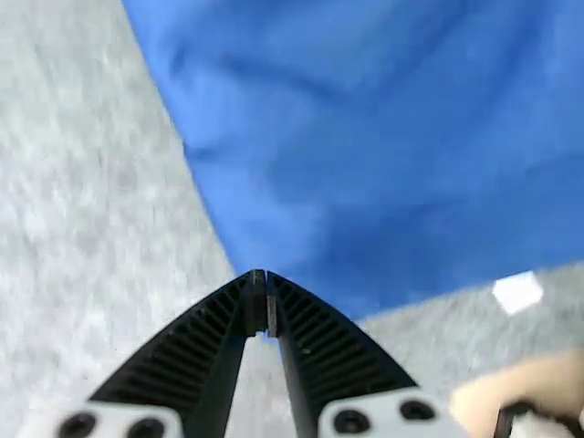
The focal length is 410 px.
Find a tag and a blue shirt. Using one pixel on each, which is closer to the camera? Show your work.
Tag: pixel (517, 292), depth: about 18.9 cm
Blue shirt: pixel (383, 137), depth: about 16.0 cm
Depths: 16.0 < 18.9
Answer: blue shirt
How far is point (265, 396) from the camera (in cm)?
21.2
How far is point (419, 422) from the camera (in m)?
0.07
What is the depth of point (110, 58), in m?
0.15
